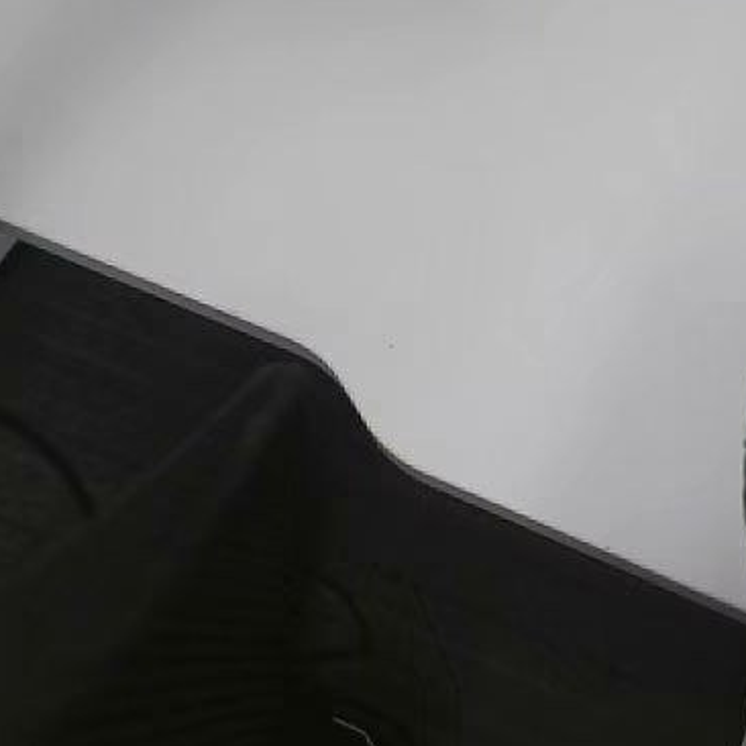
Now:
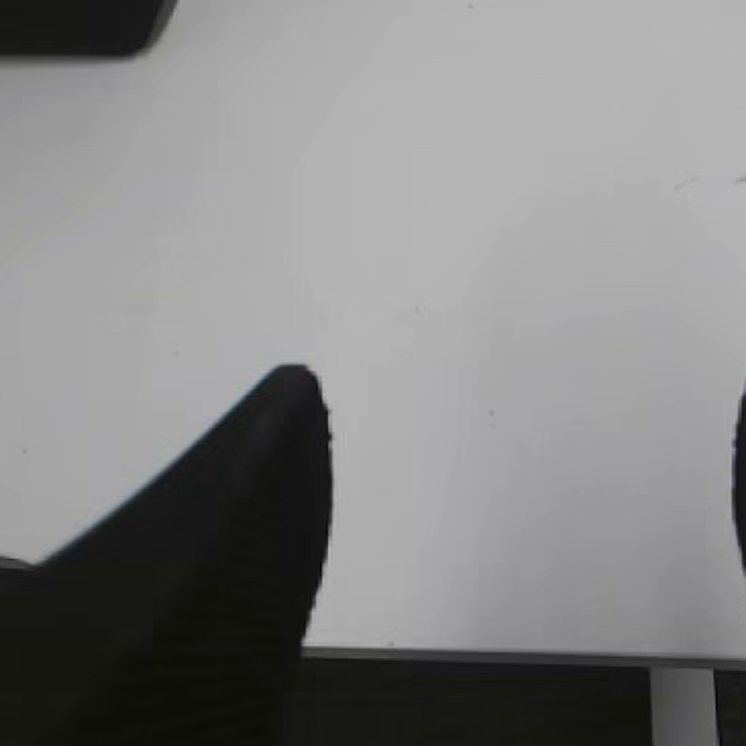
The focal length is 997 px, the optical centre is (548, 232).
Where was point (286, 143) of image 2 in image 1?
[631, 54]
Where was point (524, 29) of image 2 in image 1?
out of view
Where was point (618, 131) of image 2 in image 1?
out of view
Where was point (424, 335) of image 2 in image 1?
[712, 277]
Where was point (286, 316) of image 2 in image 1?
[589, 218]
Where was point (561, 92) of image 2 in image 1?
out of view
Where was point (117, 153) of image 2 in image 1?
[479, 20]
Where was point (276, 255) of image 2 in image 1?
[594, 158]
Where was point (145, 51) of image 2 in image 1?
out of view
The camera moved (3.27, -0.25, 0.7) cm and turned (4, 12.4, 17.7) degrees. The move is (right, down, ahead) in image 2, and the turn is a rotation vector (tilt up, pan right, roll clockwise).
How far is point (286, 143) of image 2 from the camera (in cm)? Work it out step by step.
Same point in image 1: (631, 54)
Lens distortion: small
With the camera's turn undone = (631, 54) rotated by (-4, -12.4, -17.7) degrees = (370, 139)
Disparity in x = 370 - 286 = 84 px
Pixels from centre = 370 - 548 = -178 px
Depth = (focal length * move right - pixels from centre * move ahead) / disparity = (997 * 3.27 - (-178) * 0.7) / 84 = (3260.19 - (-124.6)) / 84 = 3384.79 / 84 = 40.3 cm
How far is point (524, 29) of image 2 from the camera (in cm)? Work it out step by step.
Same point in image 1: out of view, so can't triangulate
Depth ~ 44.5 cm
